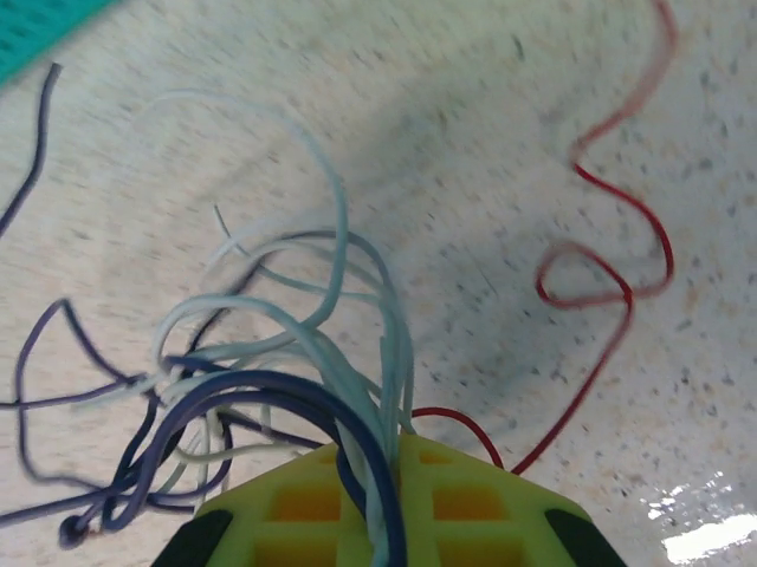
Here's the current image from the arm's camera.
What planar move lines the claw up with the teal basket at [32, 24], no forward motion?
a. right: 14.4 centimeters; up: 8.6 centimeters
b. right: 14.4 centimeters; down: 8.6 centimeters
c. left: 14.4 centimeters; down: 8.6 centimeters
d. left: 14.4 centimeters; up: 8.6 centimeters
d
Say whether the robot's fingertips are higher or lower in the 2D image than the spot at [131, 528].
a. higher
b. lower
a
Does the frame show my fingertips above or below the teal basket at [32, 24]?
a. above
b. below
b
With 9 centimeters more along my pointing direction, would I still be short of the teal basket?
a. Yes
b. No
a
